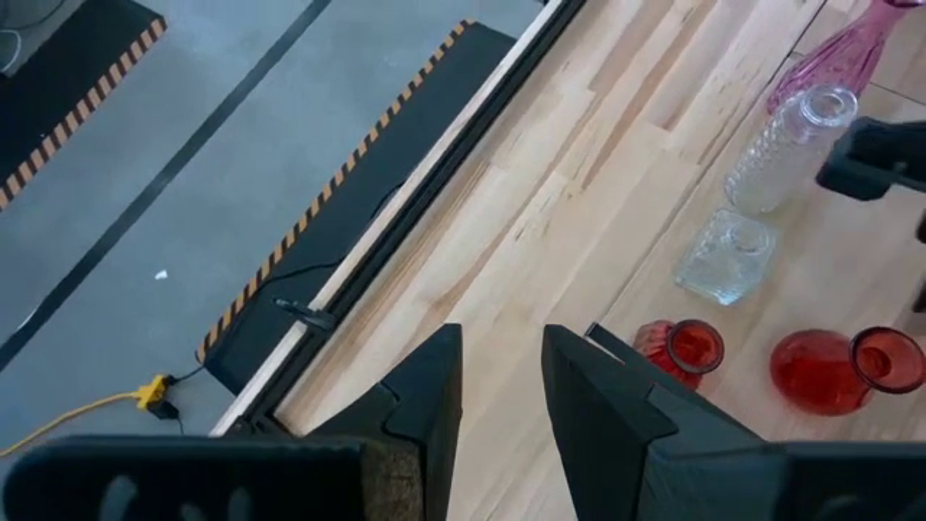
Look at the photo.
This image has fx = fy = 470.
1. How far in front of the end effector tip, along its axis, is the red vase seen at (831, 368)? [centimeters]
19.2
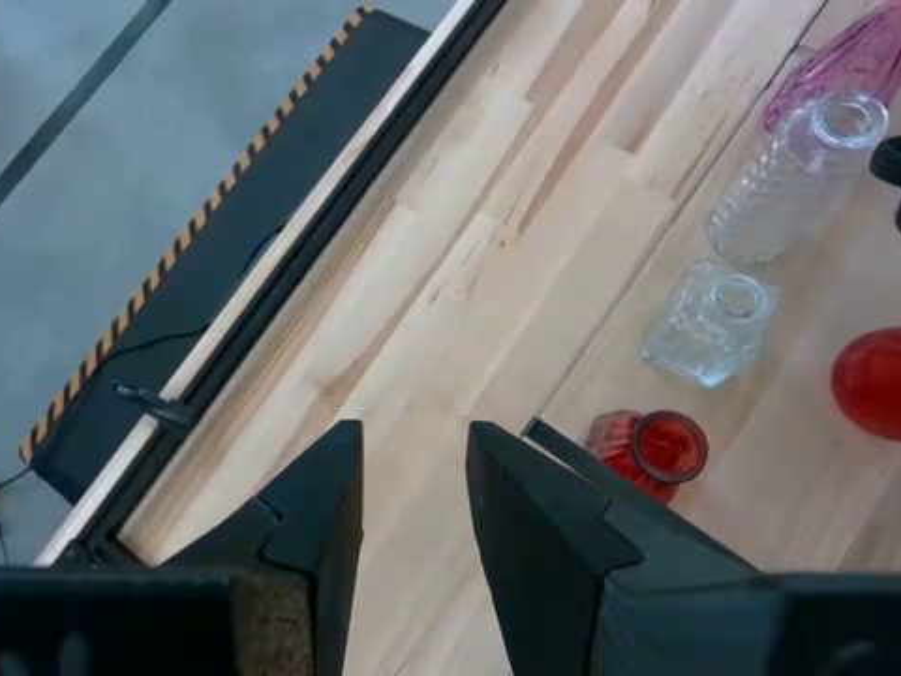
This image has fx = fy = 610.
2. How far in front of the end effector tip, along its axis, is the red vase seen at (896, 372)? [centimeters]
21.9
